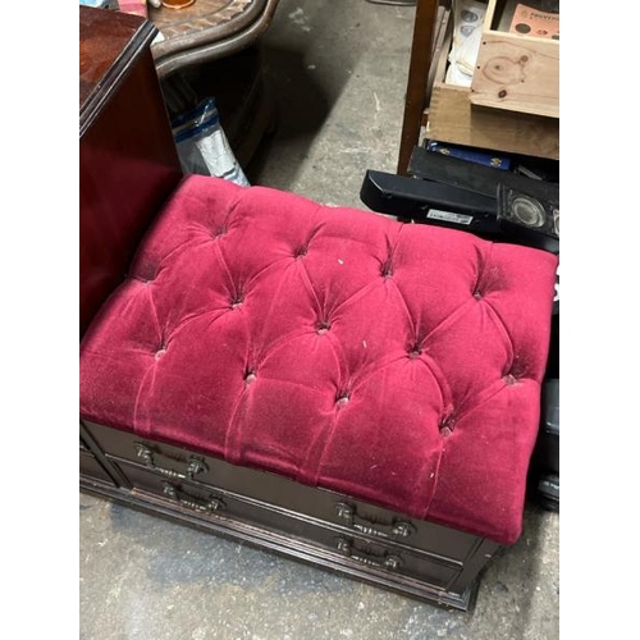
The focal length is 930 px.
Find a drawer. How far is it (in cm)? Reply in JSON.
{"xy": [288, 494], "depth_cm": 114.3}
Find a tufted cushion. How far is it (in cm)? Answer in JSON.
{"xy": [330, 350], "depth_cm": 106.1}
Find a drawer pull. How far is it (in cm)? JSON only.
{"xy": [371, 526], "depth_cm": 113.2}
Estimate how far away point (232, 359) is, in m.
1.054
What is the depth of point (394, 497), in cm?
100.1
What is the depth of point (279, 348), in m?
1.062
